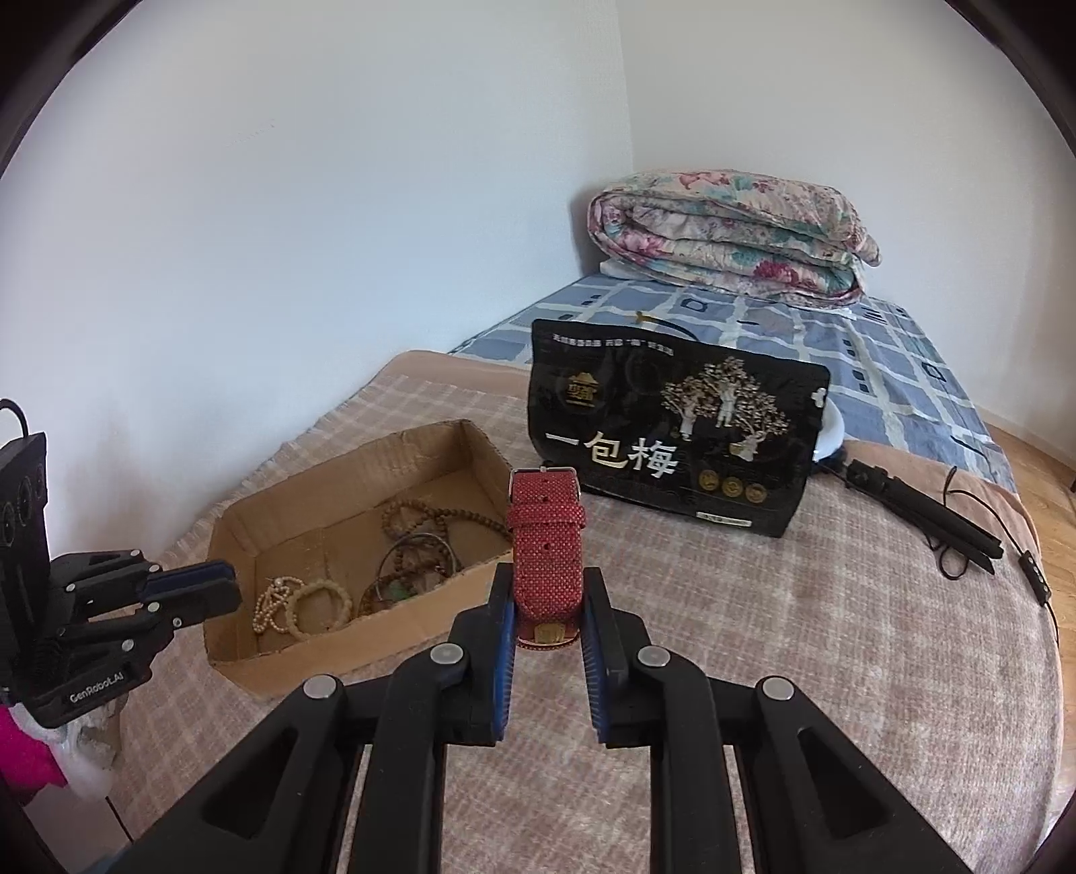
How much is the width of the red woven strap at <547, 517>?
Answer: 1.8 cm
what is distance of the red woven strap at <547, 517> to the camera
Answer: 11.1 cm from the camera.
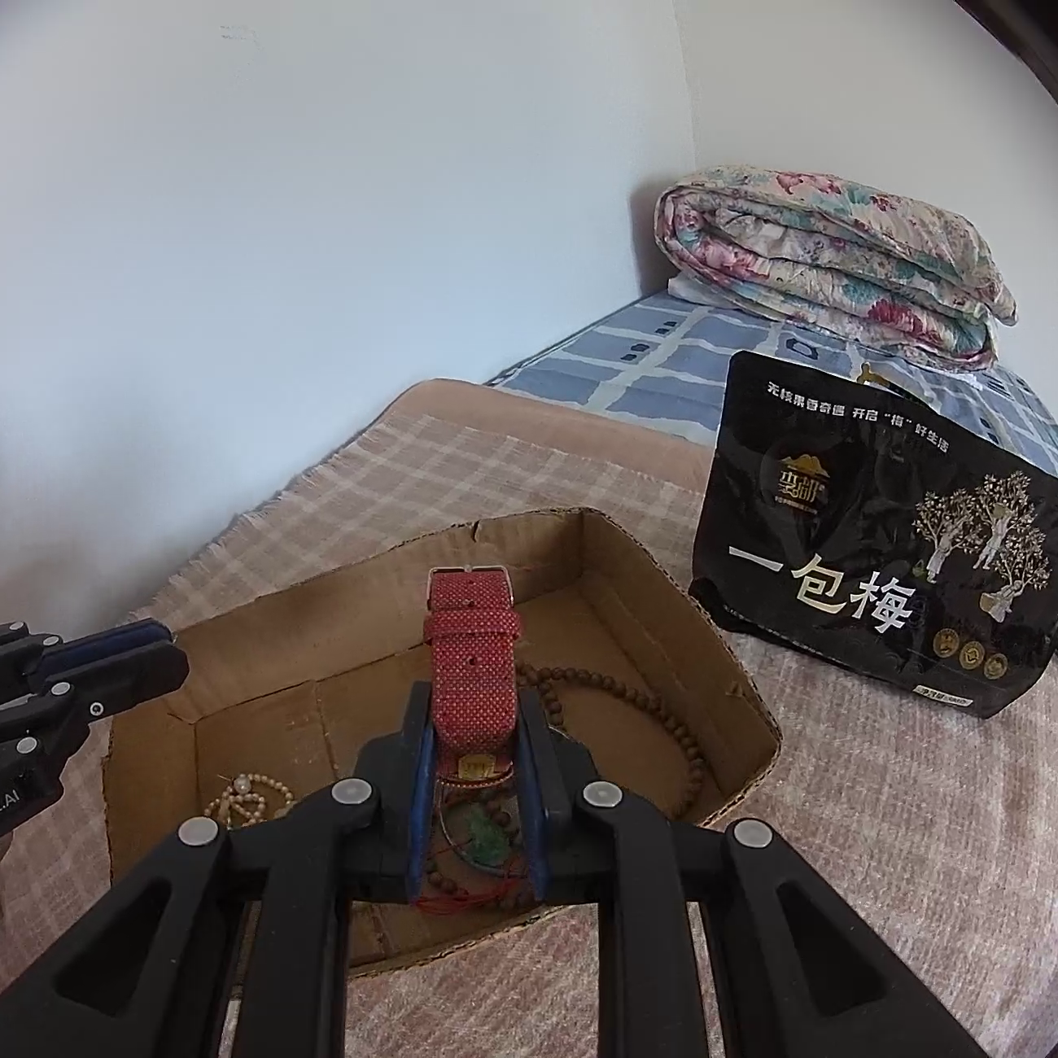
what is distance of the cardboard box at <310, 670> to the camera
Answer: 26.2 cm from the camera.
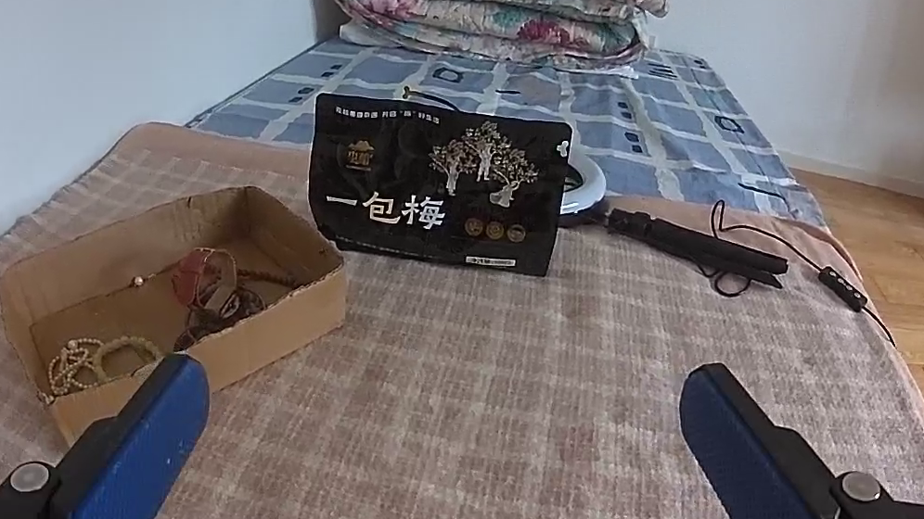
what is distance of the cardboard box at <75, 291> to the camera
Answer: 42.4 cm from the camera.
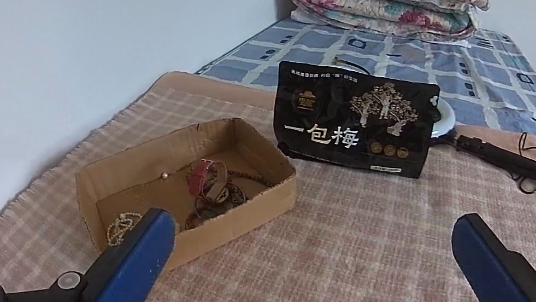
what is distance of the cardboard box at <120, 183> to the camera
Answer: 41.9 cm from the camera.
